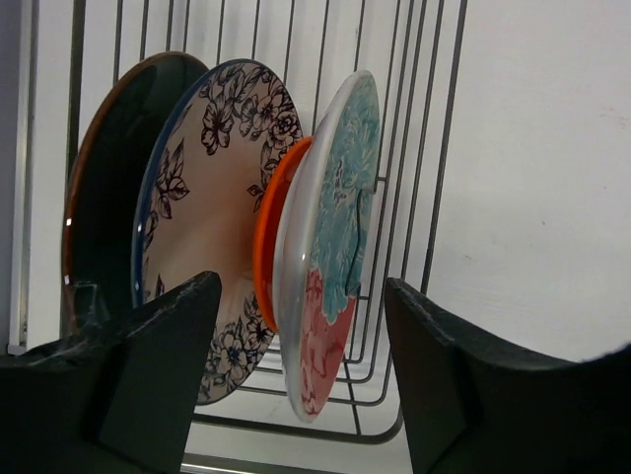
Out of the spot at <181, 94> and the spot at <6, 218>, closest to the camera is the spot at <181, 94>.
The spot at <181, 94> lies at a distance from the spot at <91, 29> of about 23.8 cm.
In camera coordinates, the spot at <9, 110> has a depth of 37.2 cm.
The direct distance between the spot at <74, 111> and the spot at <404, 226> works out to 33.5 cm.
